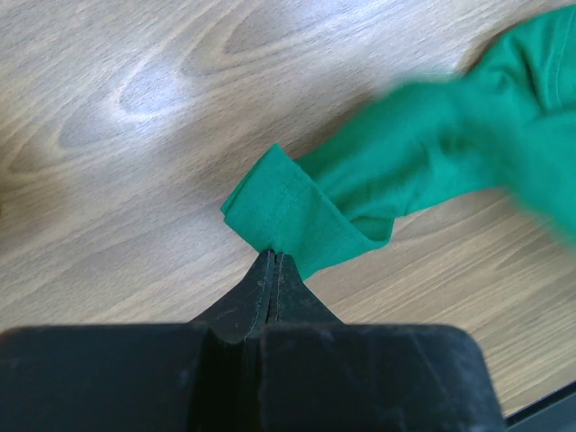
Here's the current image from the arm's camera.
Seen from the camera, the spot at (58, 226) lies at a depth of 18.4 centimeters.
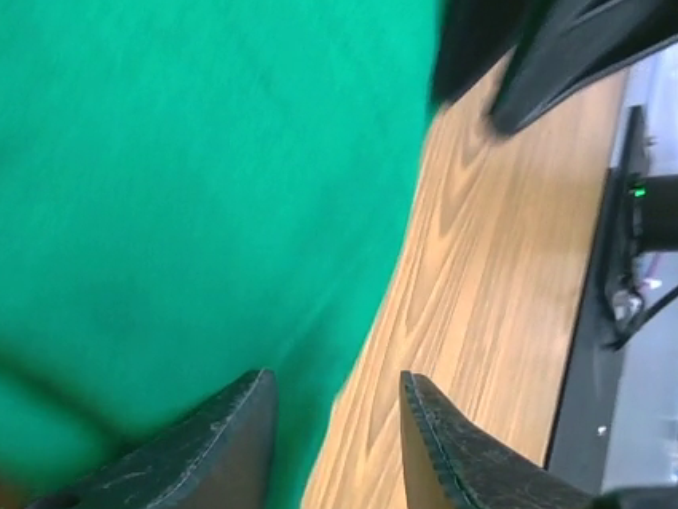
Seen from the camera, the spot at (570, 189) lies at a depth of 39.1 centimeters.
